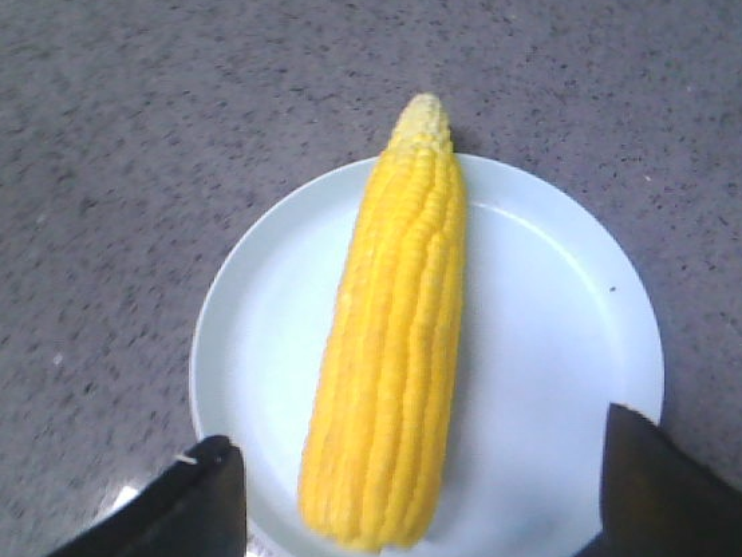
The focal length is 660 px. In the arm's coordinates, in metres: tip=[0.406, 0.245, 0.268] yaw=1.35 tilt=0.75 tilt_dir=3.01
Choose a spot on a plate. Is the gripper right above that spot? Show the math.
Plate: pixel (559, 322)
Where the gripper would land: (461, 528)
Offset right in the image ≈ 0.044 m
Offset up in the image ≈ 0.079 m
Image right, in the arm's axes = (cos(yaw), sin(yaw)) = (cos(1.35), sin(1.35)) = (0.219, 0.976)
Image up, in the arm's axes = (-sin(yaw), cos(yaw)) = (-0.976, 0.219)
Move = offset right × image right + offset up × image up = 0.044 × (0.219, 0.976) + 0.079 × (-0.976, 0.219) = (-0.067, 0.060) m
Target = tip + move = (0.406, 0.245) + (-0.067, 0.060) = (0.339, 0.305) m
Distance to move = √((-0.067)² + 0.060²) = 0.090 m
Lined up (within 0.02 m)? 0.090 ≥ 0.02, so no
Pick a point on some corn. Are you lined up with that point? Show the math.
Corn: pixel (378, 434)
Where the gripper would land: (461, 528)
Offset right in the image ≈ -0.023 m
Offset up in the image ≈ 0.027 m
Image right, in the arm's axes = (cos(yaw), sin(yaw)) = (cos(1.35), sin(1.35)) = (0.219, 0.976)
Image up, in the arm's axes = (-sin(yaw), cos(yaw)) = (-0.976, 0.219)
Move = offset right × image right + offset up × image up = -0.023 × (0.219, 0.976) + 0.027 × (-0.976, 0.219) = (-0.031, -0.017) m
Target = tip + move = (0.406, 0.245) + (-0.031, -0.017) = (0.375, 0.228) m
Distance to move = √((-0.031)² + (-0.017)²) = 0.035 m
Lined up (within 0.02 m)? 0.035 ≥ 0.02, so no
